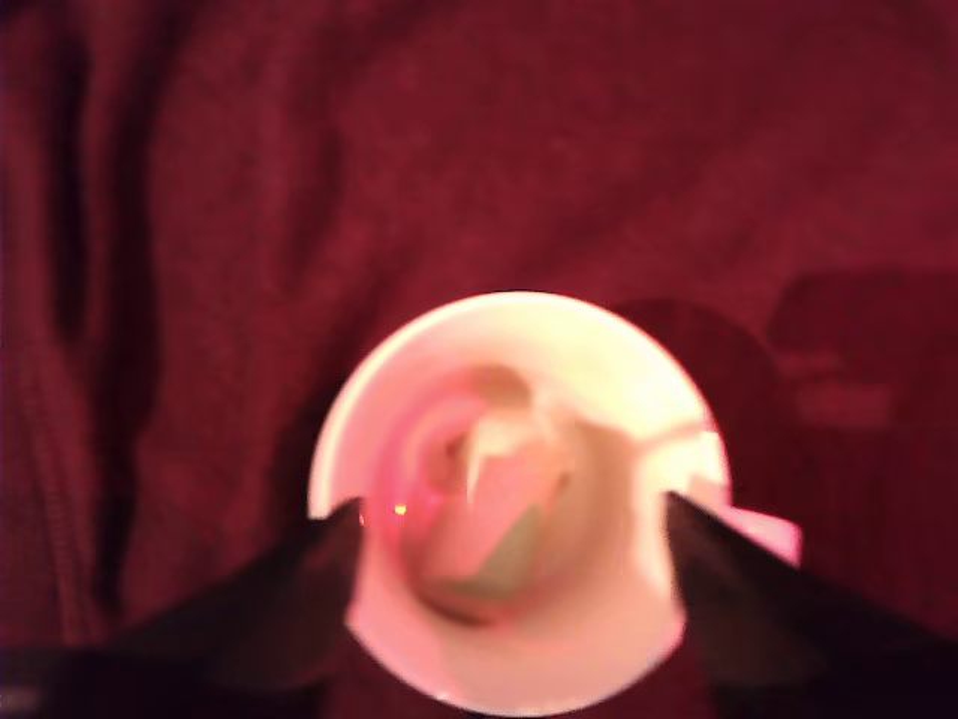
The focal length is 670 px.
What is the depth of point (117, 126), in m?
0.213
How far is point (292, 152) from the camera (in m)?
0.220
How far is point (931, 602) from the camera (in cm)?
21.3
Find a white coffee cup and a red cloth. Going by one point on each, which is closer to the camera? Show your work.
White coffee cup: at (603, 629), depth ~ 14.4 cm
Red cloth: at (250, 183), depth ~ 21.7 cm
Depths: 14.4 < 21.7
Closer to the camera: white coffee cup
